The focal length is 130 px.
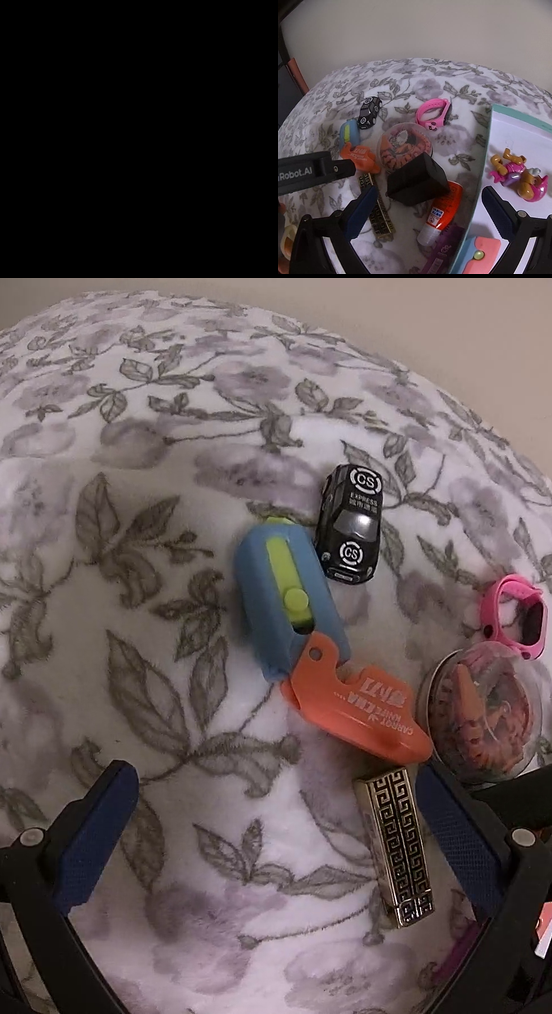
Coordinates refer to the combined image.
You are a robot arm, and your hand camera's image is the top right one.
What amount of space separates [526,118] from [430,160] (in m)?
0.177

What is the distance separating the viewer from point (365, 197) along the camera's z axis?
0.086 meters

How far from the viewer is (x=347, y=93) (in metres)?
0.333

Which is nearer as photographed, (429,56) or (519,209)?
(519,209)

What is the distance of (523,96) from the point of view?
215mm

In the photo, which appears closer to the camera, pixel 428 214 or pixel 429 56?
pixel 428 214

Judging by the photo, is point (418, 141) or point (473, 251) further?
point (418, 141)

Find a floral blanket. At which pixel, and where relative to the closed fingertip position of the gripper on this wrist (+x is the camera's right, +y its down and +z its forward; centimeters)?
[430,84], offset (1.8, -16.4, 14.4)

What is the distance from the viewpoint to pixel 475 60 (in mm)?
322

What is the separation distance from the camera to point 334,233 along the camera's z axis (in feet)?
0.148

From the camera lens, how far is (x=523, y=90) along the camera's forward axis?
0.229 metres

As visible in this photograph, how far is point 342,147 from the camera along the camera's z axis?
0.187m

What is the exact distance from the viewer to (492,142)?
0.163 m

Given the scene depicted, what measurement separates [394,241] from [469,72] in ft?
1.237

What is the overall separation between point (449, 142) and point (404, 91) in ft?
0.526

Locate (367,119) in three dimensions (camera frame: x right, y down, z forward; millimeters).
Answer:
(-83, -31, 216)

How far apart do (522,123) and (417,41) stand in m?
0.405

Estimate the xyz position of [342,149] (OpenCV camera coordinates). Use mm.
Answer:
(-115, 18, 180)
